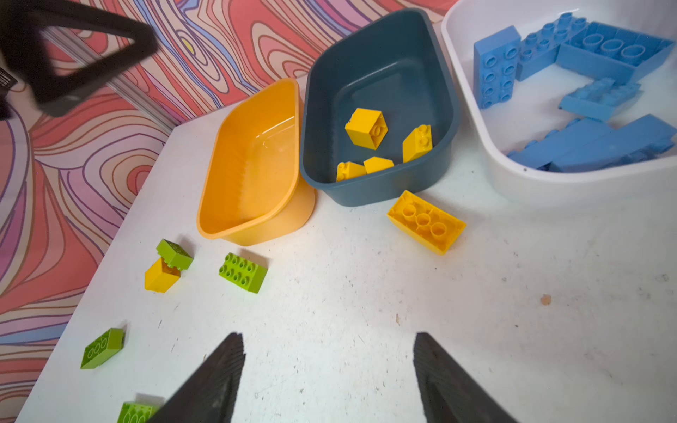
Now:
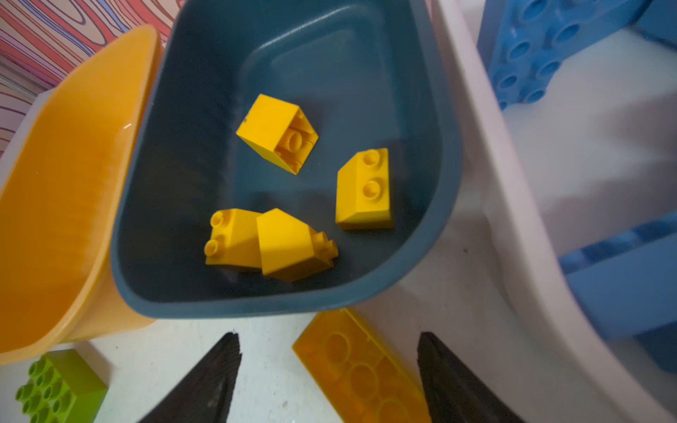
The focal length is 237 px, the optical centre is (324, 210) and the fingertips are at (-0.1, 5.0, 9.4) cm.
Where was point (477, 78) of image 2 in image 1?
[467, 91]
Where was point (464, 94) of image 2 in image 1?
[462, 94]
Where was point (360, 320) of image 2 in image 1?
[421, 198]
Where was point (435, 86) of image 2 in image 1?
[450, 92]
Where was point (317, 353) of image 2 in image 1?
[400, 214]
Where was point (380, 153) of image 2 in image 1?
[427, 126]
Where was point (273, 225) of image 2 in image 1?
[373, 162]
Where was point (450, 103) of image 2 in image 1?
[456, 97]
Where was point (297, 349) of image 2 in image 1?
[390, 214]
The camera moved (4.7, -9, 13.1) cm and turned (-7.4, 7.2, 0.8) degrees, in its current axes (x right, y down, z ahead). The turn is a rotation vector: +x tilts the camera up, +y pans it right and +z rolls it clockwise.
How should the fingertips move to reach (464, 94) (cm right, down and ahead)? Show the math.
Same point in image 1: (462, 94)
Lens distortion: small, but non-square pixels can throw off triangulation
Depth by eye ≈ 8.0 cm
Right of the camera ≈ 4.7 cm
Down from the camera ≈ -3.7 cm
Offset = (right, down, depth) - fingertips = (4.7, -3.7, 8.0) - (-0.1, 5.0, 9.4) = (4.8, -8.7, -1.4) cm
Between the fingers? no
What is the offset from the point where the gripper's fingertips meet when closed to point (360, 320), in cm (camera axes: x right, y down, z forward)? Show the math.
Same point in image 1: (421, 198)
Lens distortion: small
With the camera's turn undone = (421, 198) rotated by (7.4, -7.2, -0.8) degrees = (389, 167)
Disparity in y = 167 - 320 = -153 px
Pixels from centre = 167 - 210 = -43 px
Depth = (focal length * move down - pixels from centre * move ahead) / disparity = (237 * (-9) - (-43) * 13.1) / (-153) = (-2133 - (-563.3)) / (-153) = -1569.7 / (-153) = 10.3 cm
Right of the camera ≈ 1.6 cm
Down from the camera ≈ 4.5 cm
Offset = (right, down, depth) - fingertips = (1.6, 4.5, 10.3) - (-0.1, 5.0, 9.4) = (1.7, -0.5, 0.9) cm
Between the fingers? maybe
